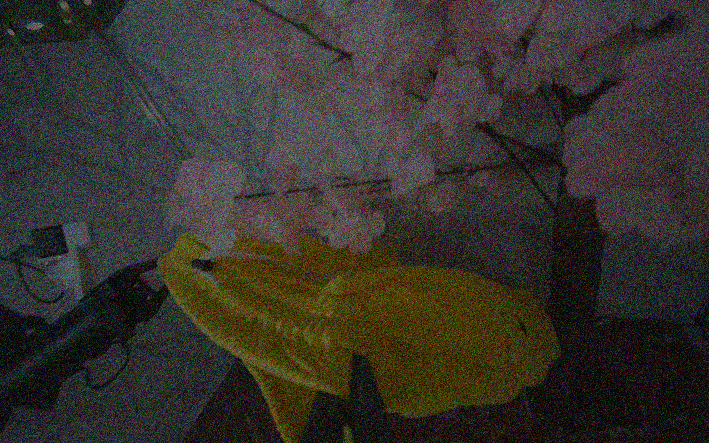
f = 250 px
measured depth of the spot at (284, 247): 21.8 centimeters.
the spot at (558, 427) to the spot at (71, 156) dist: 121.1 centimeters.
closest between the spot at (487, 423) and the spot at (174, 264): The spot at (174, 264).
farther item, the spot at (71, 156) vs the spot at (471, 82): The spot at (71, 156).
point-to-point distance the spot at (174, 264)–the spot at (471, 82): 31.4 centimeters.
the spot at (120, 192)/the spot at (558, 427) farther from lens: The spot at (120, 192).
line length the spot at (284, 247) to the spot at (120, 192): 77.0 centimeters.
